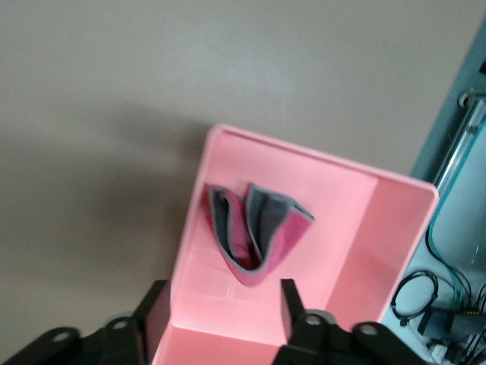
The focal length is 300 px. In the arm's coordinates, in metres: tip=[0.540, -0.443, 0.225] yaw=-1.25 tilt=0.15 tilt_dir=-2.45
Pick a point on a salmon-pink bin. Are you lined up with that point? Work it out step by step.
Salmon-pink bin: at (395, 206)
Spot straight below the gripper: (224, 196)
Gap right in the picture ≈ 0.211 m
Gap up in the picture ≈ -0.023 m
Picture right, in the arm's axes = (cos(yaw), sin(yaw)) = (cos(-1.25), sin(-1.25)) = (0.315, -0.949)
Picture up, in the arm's axes = (-sin(yaw), cos(yaw)) = (0.949, 0.315)
Move = gap right × picture right + gap up × picture up = 0.211 × (0.315, -0.949) + (-0.023) × (0.949, 0.315) = (0.045, -0.207) m
Target = tip + move = (0.540, -0.443) + (0.045, -0.207) = (0.585, -0.650) m
Length of the move = √(0.045² + (-0.207)²) = 0.212 m
Lined up (within 0.02 m)? 0.212 ≥ 0.02, so no
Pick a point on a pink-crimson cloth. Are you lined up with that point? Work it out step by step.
Pink-crimson cloth: at (258, 232)
Spot straight below the gripper: (224, 196)
Gap right in the picture ≈ 0.041 m
Gap up in the picture ≈ -0.055 m
Picture right, in the arm's axes = (cos(yaw), sin(yaw)) = (cos(-1.25), sin(-1.25)) = (0.315, -0.949)
Picture up, in the arm's axes = (-sin(yaw), cos(yaw)) = (0.949, 0.315)
Move = gap right × picture right + gap up × picture up = 0.041 × (0.315, -0.949) + (-0.055) × (0.949, 0.315) = (-0.039, -0.056) m
Target = tip + move = (0.540, -0.443) + (-0.039, -0.056) = (0.501, -0.499) m
Length of the move = √((-0.039)² + (-0.056)²) = 0.068 m
Lined up (within 0.02 m)? 0.068 ≥ 0.02, so no
